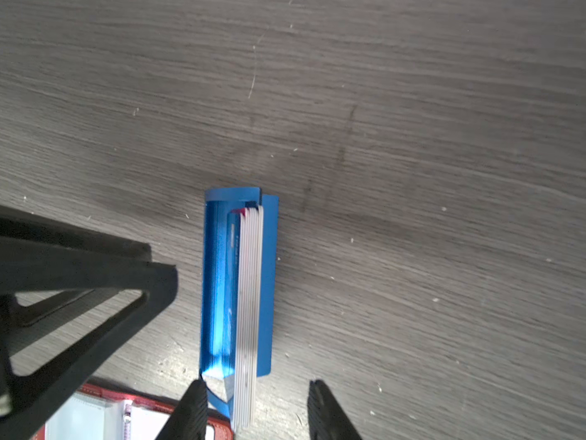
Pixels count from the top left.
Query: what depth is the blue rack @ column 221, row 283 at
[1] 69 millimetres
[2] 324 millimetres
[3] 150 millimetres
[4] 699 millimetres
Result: [3] 150 millimetres
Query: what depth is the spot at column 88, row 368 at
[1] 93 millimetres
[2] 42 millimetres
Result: [1] 93 millimetres
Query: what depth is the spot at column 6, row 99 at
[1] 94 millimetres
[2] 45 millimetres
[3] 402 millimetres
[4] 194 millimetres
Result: [4] 194 millimetres
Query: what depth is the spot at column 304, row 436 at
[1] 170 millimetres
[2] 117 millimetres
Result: [1] 170 millimetres
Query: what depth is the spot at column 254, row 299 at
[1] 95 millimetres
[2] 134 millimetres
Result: [2] 134 millimetres
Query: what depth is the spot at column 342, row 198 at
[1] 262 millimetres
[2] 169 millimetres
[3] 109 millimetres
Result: [2] 169 millimetres
